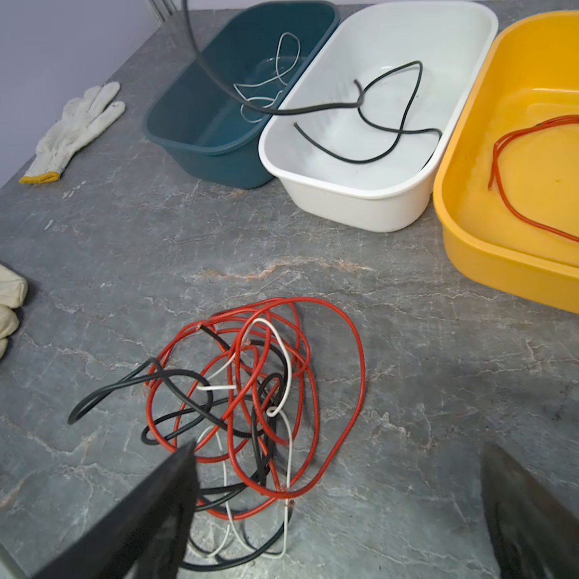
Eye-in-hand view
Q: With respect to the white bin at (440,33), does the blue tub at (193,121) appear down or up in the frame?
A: down
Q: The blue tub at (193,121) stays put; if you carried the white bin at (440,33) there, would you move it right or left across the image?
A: left
